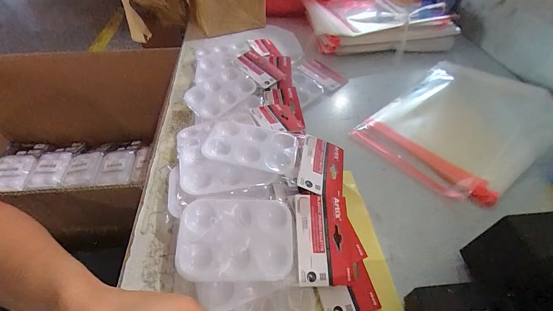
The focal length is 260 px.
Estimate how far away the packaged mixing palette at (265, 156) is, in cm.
36.6
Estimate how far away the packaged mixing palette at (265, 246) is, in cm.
29.8
